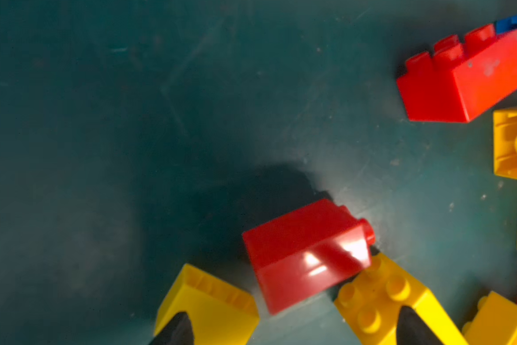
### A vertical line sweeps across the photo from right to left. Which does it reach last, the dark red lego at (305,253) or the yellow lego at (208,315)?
the yellow lego

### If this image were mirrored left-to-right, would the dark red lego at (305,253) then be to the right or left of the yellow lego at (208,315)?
left

